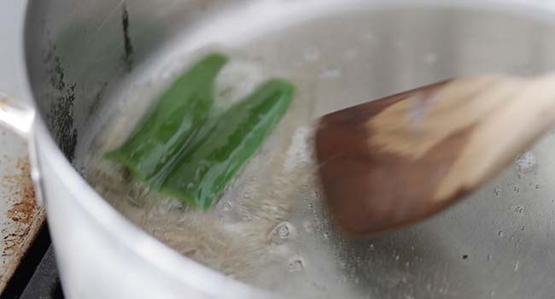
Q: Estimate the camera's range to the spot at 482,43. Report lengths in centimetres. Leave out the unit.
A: 59
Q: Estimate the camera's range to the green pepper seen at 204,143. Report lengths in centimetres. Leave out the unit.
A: 54
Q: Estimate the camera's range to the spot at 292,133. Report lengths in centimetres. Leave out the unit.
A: 54
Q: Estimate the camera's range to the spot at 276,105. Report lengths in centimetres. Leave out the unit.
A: 55
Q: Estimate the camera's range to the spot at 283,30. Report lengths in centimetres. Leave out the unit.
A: 60
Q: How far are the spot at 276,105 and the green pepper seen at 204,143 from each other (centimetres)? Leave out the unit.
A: 4
